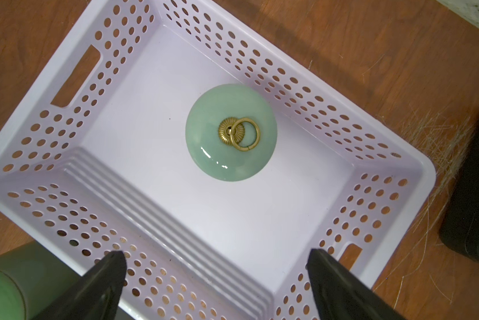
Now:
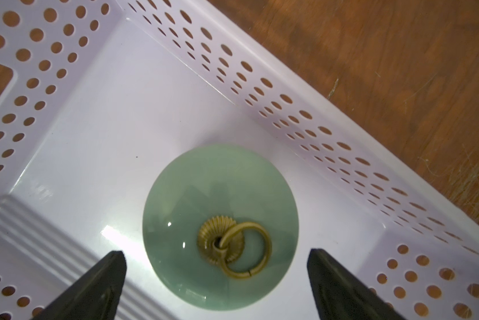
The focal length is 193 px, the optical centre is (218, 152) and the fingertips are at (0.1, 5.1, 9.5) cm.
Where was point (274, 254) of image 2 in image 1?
[262, 138]
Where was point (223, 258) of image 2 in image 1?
[233, 137]
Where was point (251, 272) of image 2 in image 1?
[249, 147]
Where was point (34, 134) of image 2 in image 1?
[101, 103]
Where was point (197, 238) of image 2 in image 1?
[218, 132]
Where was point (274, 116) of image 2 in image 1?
[264, 81]
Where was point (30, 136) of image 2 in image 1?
[99, 103]
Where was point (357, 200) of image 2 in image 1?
[333, 147]
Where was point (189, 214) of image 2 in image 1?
[213, 124]
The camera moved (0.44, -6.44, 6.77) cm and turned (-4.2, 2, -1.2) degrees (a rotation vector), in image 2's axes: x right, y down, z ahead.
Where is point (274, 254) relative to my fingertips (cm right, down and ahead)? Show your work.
In image 1: (262, 138)
Lens distortion: small
Without the rotation = (262, 138) rotated by (4.2, -2, 1.2) degrees = (256, 125)
Disparity in y = 125 - 254 = -129 px
Pixels from centre = 125 - 152 = -27 px
Depth = (focal length * move down - pixels from centre * move ahead) / disparity = (193 * (-6.44) - (-27) * 6.77) / (-129) = (-1242.92 - (-182.79)) / (-129) = -1060.13 / (-129) = 8.2 cm
Right of the camera: about 2.4 cm
Down from the camera: about 4.0 cm
Offset = (right, down, depth) - fingertips = (2.4, 4.0, 8.2) - (0.1, 5.1, 9.5) = (2.3, -1.1, -1.3) cm
Between the fingers? maybe
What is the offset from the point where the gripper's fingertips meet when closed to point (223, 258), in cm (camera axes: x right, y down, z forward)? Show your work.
In image 1: (233, 137)
Lens distortion: small
Without the rotation = (233, 137) rotated by (4.2, -2, 1.2) degrees = (227, 123)
Disparity in y = 123 - 258 = -135 px
Pixels from centre = 123 - 152 = -29 px
Depth = (focal length * move down - pixels from centre * move ahead) / disparity = (193 * (-6.44) - (-29) * 6.77) / (-135) = (-1242.92 - (-196.33)) / (-135) = -1046.59 / (-135) = 7.8 cm
Right of the camera: about 0.2 cm
Down from the camera: about 4.0 cm
Offset = (right, down, depth) - fingertips = (0.2, 4.0, 7.8) - (0.1, 5.1, 9.5) = (0.1, -1.1, -1.7) cm
Between the fingers? no
